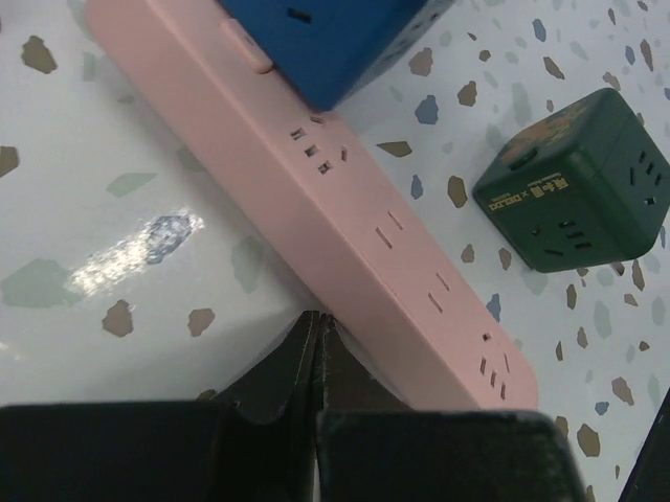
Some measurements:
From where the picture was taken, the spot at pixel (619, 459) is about 21.5 cm away.
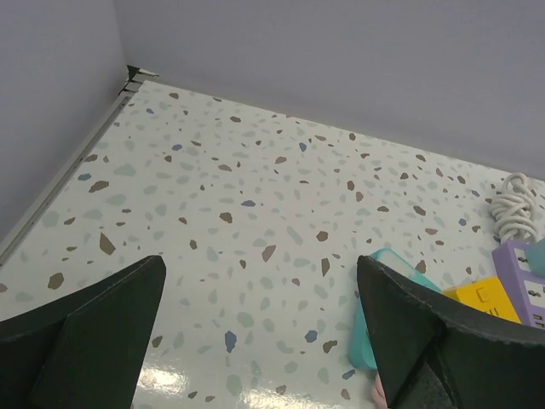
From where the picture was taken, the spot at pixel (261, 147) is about 53.3 cm away.
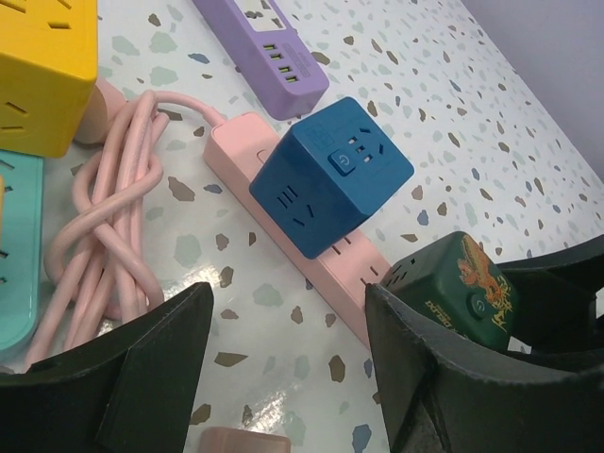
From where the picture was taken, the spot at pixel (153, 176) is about 18.0 cm away.
